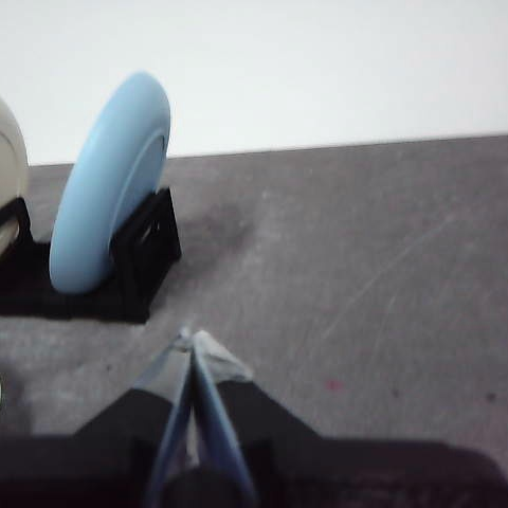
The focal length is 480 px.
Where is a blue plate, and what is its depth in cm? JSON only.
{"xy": [120, 161], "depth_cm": 32.5}
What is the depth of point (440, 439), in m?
0.27
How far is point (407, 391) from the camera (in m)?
0.30
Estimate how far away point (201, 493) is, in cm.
8.1
